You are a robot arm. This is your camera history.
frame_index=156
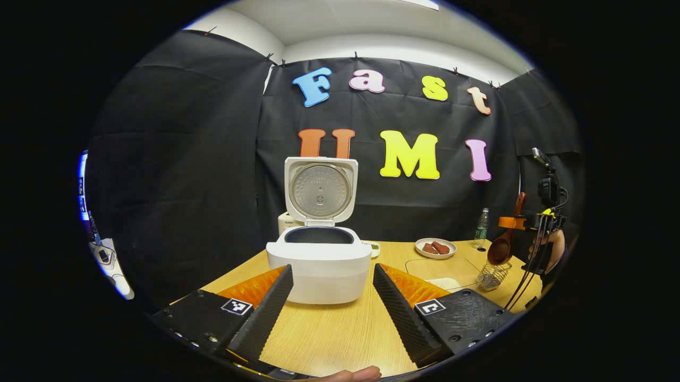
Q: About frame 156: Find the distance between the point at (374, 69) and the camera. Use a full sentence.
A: Measured from the camera, the point at (374, 69) is 808 mm away.
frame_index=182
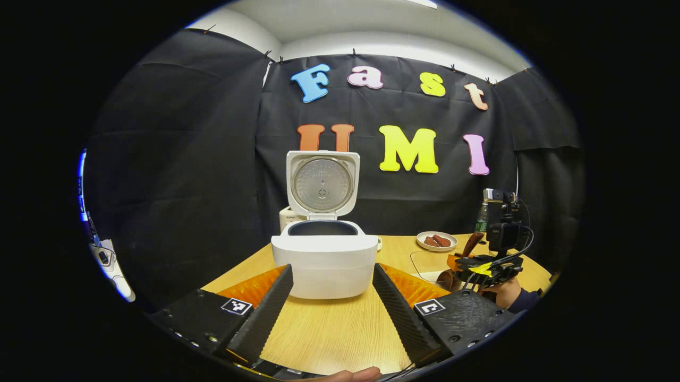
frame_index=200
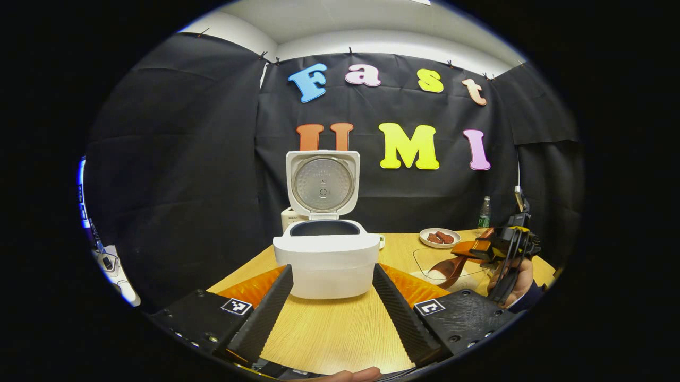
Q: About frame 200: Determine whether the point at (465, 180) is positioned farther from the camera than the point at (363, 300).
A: yes
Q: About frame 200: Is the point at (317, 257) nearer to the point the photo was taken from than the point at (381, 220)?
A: yes
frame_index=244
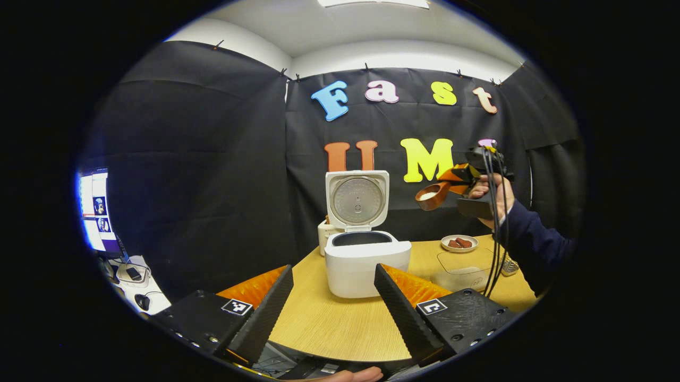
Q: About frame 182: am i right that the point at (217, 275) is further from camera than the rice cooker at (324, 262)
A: yes
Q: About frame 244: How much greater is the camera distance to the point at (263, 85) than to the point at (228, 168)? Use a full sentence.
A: The depth of the point at (263, 85) exceeds that of the point at (228, 168) by 113 mm.
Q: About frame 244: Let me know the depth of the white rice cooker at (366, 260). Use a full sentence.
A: The z-distance from the camera to the white rice cooker at (366, 260) is 346 mm.
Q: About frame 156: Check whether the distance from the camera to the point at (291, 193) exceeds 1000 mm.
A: no
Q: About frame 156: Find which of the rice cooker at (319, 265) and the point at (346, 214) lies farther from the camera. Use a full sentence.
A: Out of the rice cooker at (319, 265) and the point at (346, 214), the one further from the camera is the point at (346, 214).
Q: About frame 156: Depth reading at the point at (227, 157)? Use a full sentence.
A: The depth of the point at (227, 157) is 695 mm.
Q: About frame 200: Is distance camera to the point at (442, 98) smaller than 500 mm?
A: no
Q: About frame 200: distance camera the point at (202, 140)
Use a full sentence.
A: The point at (202, 140) sits 544 mm from the camera.
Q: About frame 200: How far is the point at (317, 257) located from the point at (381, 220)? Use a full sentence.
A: From the point at (317, 257) to the point at (381, 220) it is 671 mm.
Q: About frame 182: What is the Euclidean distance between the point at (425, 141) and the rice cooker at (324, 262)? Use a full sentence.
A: Taking depth into account, the point at (425, 141) and the rice cooker at (324, 262) are 901 mm apart.
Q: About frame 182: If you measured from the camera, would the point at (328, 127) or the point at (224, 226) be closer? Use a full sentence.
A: Weighing the point at (328, 127) against the point at (224, 226) for camera distance, the nearer is the point at (224, 226).
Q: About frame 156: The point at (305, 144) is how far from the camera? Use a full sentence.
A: The point at (305, 144) is at a depth of 897 mm.
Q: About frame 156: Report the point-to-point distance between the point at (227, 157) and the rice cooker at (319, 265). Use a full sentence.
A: In the real scene, the point at (227, 157) and the rice cooker at (319, 265) are separated by 755 mm, point to point.
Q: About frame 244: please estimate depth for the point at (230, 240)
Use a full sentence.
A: The distance between the lens and the point at (230, 240) is 653 mm.
